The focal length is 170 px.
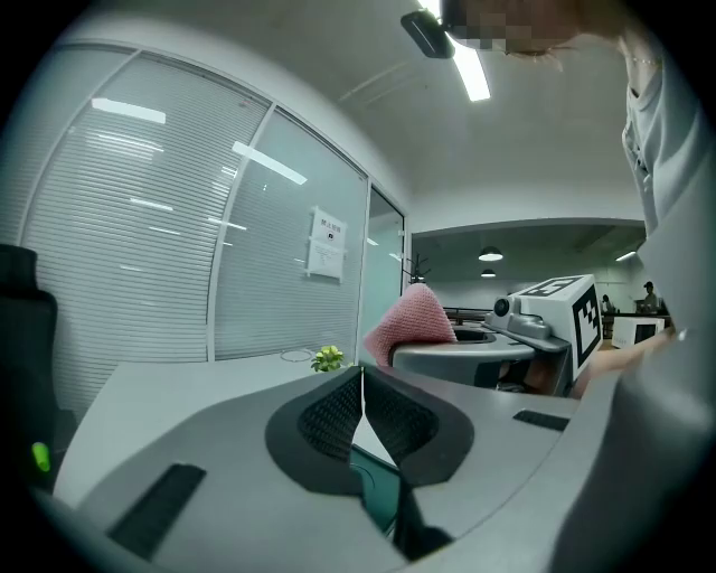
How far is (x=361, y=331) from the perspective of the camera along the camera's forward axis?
1.51m

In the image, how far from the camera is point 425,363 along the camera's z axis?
0.11 m

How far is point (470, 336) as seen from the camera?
0.467 ft

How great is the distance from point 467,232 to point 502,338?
96.07 inches

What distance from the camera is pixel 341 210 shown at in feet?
4.08

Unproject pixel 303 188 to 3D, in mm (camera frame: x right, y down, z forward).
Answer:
(-339, -631, 976)

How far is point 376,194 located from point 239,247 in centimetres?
153.1

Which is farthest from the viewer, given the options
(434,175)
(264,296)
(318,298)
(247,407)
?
(434,175)

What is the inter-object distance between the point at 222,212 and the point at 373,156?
165.4 centimetres

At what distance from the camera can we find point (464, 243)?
9.396ft

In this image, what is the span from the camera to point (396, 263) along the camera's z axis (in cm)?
207.9

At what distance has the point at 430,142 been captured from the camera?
188.5cm

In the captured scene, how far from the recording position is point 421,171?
7.354 feet

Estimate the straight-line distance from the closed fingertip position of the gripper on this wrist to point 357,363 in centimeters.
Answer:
145.4

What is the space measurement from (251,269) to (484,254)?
3.67m

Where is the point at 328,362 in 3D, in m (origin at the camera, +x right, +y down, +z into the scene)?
(-0.102, 0.278, 0.584)

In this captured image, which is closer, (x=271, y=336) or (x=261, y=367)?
(x=261, y=367)

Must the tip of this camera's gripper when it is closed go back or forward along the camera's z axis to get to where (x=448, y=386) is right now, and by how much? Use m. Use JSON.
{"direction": "back", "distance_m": 0.041}

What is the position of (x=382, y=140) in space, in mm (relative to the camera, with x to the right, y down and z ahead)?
(328, -1858, 1742)

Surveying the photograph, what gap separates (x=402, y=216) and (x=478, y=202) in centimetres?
103.1

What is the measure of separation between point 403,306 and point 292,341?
98.5cm

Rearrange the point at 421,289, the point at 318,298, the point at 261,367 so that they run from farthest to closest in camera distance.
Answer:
1. the point at 318,298
2. the point at 261,367
3. the point at 421,289

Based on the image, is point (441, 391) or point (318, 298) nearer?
point (441, 391)

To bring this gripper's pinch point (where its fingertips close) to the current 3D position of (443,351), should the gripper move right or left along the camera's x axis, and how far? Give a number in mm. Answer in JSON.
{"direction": "right", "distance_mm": 51}

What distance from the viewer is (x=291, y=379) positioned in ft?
1.97

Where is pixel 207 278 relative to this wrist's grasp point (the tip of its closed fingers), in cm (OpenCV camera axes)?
(-67.0, -8.9, 49.9)

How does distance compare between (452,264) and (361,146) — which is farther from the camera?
(452,264)
